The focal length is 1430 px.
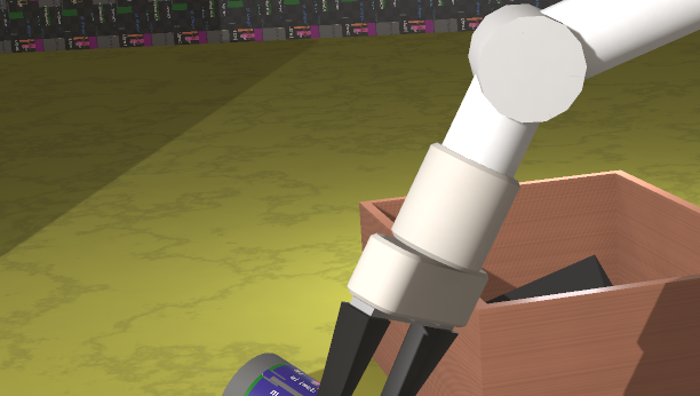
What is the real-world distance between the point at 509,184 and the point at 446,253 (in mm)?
58

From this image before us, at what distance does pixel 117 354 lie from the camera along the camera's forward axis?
63.46 inches

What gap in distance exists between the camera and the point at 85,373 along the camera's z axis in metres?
1.557

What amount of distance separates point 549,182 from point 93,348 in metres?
0.552

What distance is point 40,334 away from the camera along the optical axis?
66.89 inches

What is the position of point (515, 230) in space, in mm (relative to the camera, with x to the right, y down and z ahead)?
(181, 36, 1557)

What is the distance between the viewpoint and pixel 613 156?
2437mm

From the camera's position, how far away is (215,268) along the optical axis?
192.6 centimetres

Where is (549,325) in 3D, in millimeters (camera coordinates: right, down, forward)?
(162, 104, 1157)

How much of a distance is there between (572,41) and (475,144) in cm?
8.7

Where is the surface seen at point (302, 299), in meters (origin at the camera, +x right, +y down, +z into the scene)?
(-0.059, 0.125, 1.765)

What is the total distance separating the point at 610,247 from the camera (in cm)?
158.8

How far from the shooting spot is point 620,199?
1.565 m

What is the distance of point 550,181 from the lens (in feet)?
5.099

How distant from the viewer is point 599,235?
1582 millimetres
